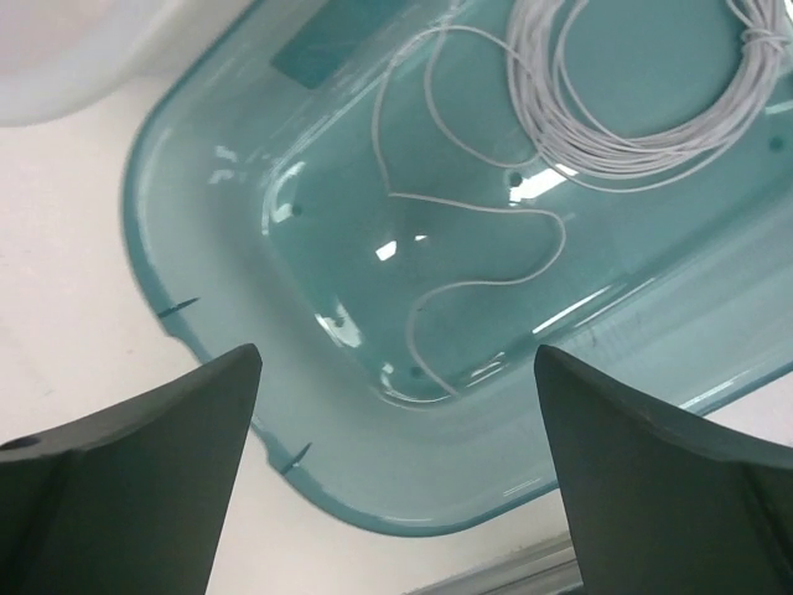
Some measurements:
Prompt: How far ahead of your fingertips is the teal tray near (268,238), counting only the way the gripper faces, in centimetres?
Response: 14.6

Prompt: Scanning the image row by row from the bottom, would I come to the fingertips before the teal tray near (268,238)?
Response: yes

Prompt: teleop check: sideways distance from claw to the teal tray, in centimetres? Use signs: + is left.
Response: +8.3

